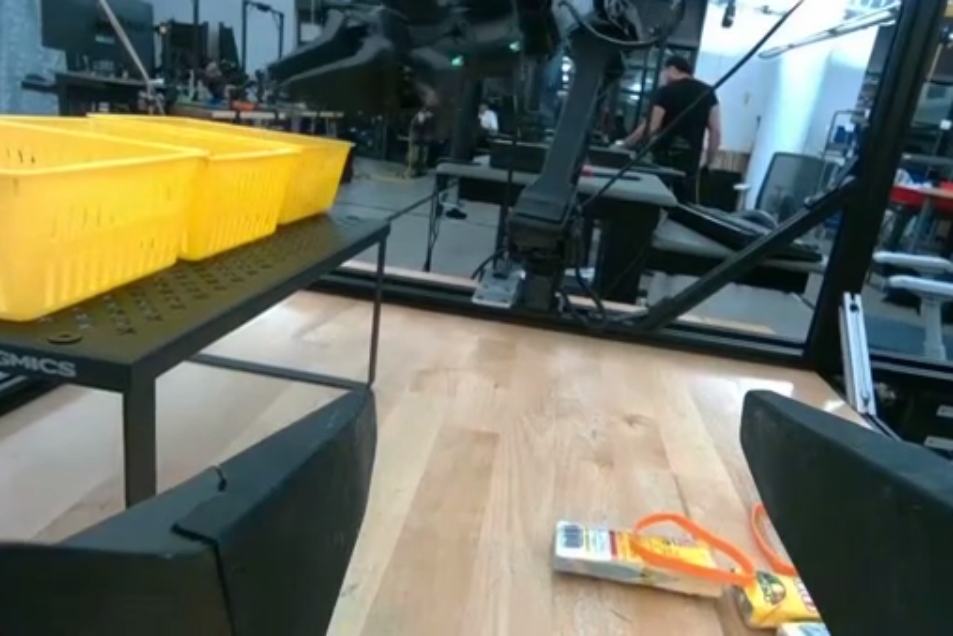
The fingertips would come level with the yellow basket near 40,207 after a forward move of 10.1 cm.
Compared with the fingertips, the yellow basket near 40,207 sits off to the side by 16.5 cm to the left.
